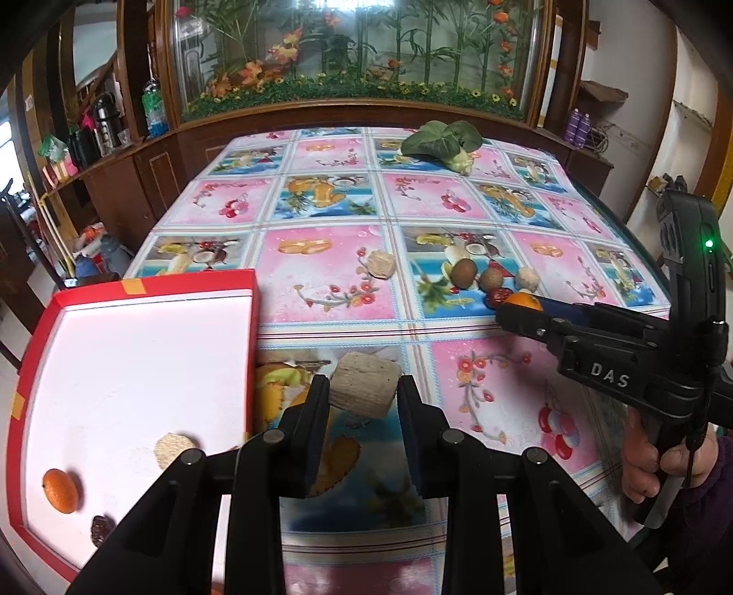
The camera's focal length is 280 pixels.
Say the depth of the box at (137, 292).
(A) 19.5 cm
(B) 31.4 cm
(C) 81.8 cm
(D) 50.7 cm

A

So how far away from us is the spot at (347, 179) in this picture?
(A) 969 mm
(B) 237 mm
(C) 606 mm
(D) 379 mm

D

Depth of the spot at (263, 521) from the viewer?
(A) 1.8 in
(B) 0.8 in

A

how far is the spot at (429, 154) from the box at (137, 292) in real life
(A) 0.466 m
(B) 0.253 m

A

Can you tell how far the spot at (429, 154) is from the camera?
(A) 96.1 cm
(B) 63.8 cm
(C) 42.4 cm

C

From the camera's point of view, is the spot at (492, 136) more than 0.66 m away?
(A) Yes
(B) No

A

